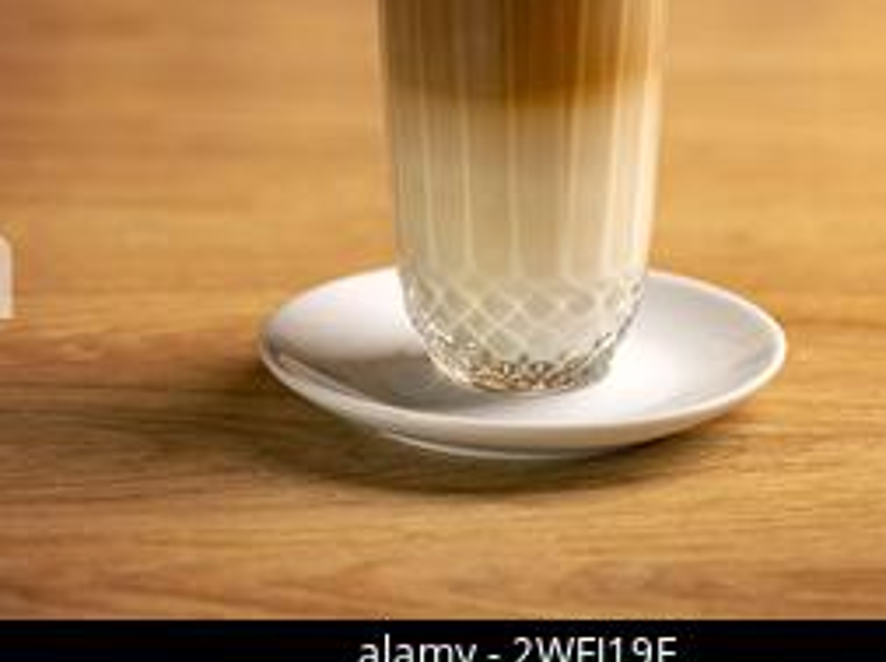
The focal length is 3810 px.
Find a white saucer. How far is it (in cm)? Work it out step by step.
Position in the image: (443, 415)
Edges: (267, 366), (772, 373)
Apparent span = √((772 - 267)² + (373 - 366)²) = 505 px
True span ≈ 12.7 cm
Distance = focal length · true span / apparent span = 3810 · 12.7 / 505 = 95.8 cm
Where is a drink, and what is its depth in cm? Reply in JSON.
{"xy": [520, 71], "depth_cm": 94.0}
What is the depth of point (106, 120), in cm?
123.2
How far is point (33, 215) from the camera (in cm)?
111.9
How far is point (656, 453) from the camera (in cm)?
93.5
